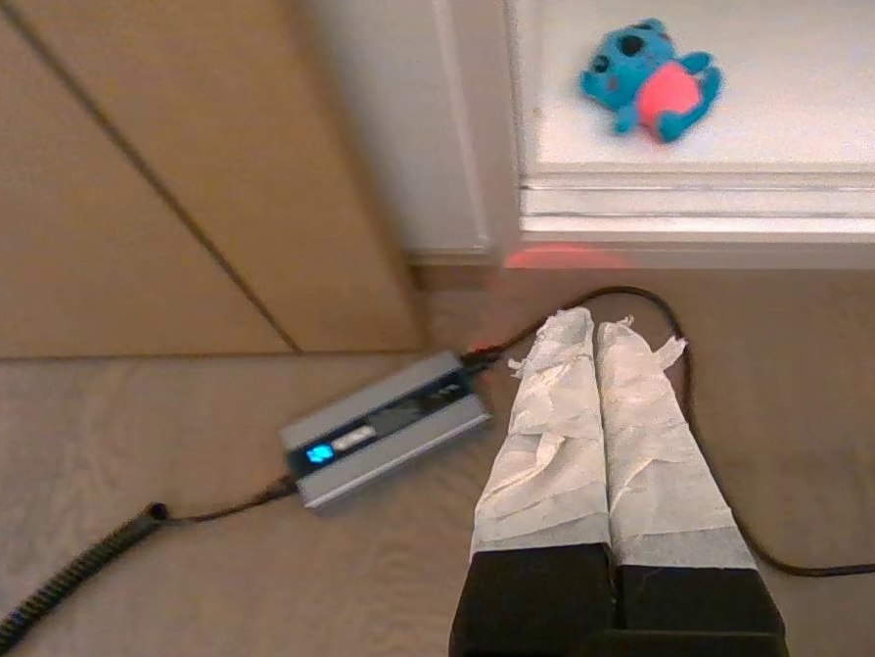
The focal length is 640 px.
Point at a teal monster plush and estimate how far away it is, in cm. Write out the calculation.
Location: (654, 86)
Opposite edges: (598, 49), (699, 118)
Size in pixels = √((699 − 598)² + (118 − 49)²) = 122 px
Physical size ≈ 15.5 cm
Distance from the camera = focal length × physical size ÷ size in pixels = 640 × 15.5 ÷ 122 = 81.3 cm
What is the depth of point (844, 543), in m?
0.68
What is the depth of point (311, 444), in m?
0.70
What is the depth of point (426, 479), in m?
0.73
